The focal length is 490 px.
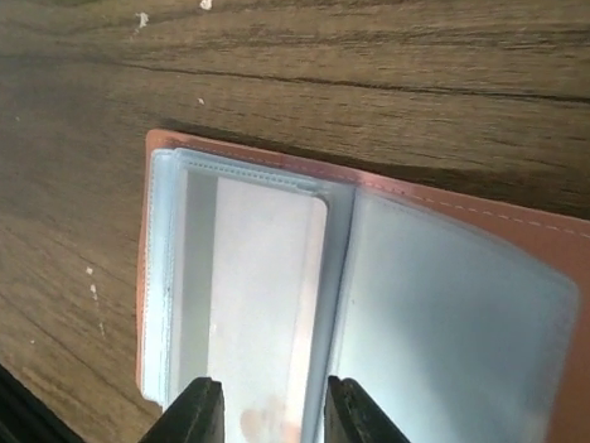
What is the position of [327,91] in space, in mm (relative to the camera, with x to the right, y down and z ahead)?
(8, -35, 133)

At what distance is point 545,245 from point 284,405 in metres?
0.081

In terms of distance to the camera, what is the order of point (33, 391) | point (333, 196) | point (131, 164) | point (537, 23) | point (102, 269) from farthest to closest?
point (33, 391)
point (102, 269)
point (131, 164)
point (333, 196)
point (537, 23)

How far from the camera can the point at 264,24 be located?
144 mm

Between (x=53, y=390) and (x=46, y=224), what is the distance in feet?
0.298

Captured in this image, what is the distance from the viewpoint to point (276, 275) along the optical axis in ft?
0.444

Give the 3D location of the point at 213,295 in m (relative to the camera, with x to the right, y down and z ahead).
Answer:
(-0.025, 0.023, 0.151)

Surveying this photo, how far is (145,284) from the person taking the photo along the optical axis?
0.174m

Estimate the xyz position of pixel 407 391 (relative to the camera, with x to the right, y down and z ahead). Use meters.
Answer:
(0.027, 0.041, 0.118)

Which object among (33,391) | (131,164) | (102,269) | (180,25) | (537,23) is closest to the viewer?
(537,23)

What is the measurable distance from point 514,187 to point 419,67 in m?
0.035

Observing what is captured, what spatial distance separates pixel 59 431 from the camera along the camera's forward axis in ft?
0.834

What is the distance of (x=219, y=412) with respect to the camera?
0.296 ft

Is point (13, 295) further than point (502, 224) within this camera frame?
Yes

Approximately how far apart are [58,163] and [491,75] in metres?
0.191

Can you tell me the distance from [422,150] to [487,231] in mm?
24

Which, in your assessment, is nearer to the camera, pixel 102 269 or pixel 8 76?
pixel 102 269

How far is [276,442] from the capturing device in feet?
0.468

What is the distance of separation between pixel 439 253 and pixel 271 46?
0.077 metres

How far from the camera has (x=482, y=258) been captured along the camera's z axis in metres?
0.106

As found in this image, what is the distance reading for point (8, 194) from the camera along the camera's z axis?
26.0cm

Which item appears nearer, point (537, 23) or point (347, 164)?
point (537, 23)

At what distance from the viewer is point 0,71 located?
0.249 m
